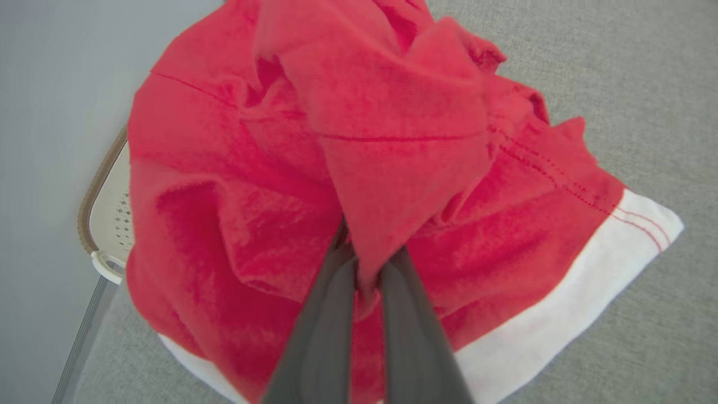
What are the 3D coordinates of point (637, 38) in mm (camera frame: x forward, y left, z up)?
(155, -169, 94)

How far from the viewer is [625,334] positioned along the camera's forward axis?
11.1cm

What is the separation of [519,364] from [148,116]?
0.204 m

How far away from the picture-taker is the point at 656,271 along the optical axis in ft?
0.380

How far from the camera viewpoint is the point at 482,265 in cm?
11.5

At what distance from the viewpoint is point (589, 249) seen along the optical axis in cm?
11.4

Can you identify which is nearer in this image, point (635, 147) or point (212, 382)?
point (212, 382)

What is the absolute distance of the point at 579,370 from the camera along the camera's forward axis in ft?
0.358

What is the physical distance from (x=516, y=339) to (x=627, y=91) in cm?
14.7

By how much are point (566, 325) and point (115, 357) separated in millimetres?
222

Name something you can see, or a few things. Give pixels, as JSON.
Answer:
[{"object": "garment", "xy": [393, 139]}]

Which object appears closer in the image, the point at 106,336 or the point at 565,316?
the point at 565,316

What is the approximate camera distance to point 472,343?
0.354 ft

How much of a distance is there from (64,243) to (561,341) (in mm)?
549

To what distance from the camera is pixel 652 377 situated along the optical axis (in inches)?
4.14

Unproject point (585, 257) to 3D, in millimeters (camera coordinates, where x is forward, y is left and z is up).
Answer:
(113, -96, -28)

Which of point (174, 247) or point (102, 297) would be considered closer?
point (174, 247)

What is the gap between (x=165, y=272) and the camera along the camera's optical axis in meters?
0.104
